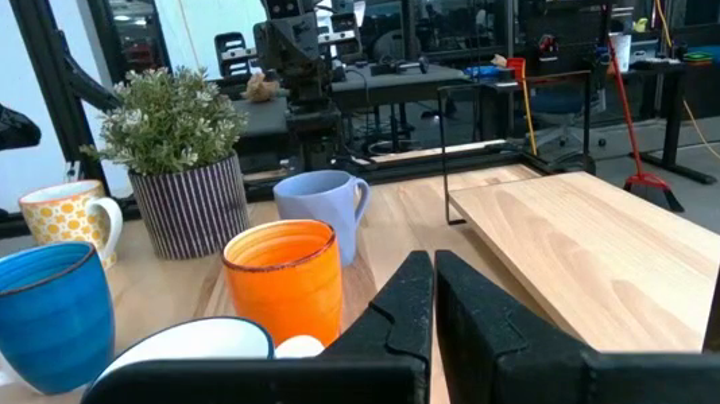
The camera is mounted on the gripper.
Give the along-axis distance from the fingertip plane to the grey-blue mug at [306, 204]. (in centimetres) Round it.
32
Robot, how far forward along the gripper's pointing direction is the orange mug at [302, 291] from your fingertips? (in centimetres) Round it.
17
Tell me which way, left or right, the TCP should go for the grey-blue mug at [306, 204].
left
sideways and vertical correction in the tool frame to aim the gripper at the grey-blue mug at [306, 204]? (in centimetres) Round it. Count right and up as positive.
-10, -11
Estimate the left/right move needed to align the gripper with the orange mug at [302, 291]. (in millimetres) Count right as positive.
-77
